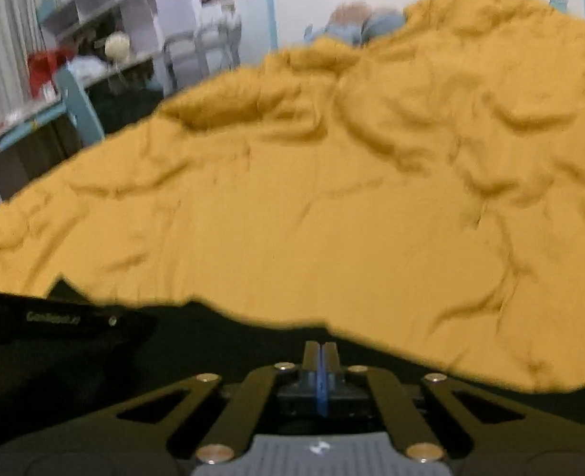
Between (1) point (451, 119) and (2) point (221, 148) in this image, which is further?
(2) point (221, 148)

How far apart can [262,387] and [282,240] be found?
0.236 meters

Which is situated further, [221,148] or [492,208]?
[221,148]

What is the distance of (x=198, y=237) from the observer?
344 mm

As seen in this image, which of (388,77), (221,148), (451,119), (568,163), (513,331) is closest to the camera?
(513,331)

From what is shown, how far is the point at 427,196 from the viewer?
32.3cm

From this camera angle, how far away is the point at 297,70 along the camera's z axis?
86.9 cm

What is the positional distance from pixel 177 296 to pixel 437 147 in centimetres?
31.0

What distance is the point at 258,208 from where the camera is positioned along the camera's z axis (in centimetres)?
37.3

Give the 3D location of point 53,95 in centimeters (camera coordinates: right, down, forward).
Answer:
(-149.3, -90.7, 171.5)

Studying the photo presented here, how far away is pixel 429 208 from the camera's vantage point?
307mm

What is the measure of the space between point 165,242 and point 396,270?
8.94 inches

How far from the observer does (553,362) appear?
15.7 cm

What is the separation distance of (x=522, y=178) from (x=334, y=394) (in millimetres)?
322

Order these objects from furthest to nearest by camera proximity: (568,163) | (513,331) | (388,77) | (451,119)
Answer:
(388,77)
(451,119)
(568,163)
(513,331)

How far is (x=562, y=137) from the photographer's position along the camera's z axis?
0.305 metres

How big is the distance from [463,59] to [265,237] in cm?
39.8

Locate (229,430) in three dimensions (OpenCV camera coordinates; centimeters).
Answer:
(-1.3, 3.7, 6.1)

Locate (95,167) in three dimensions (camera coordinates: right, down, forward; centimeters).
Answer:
(-38.0, -14.0, 60.3)

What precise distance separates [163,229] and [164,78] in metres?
1.550

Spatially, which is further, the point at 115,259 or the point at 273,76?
the point at 273,76

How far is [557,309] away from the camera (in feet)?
0.605

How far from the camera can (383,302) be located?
0.232 metres
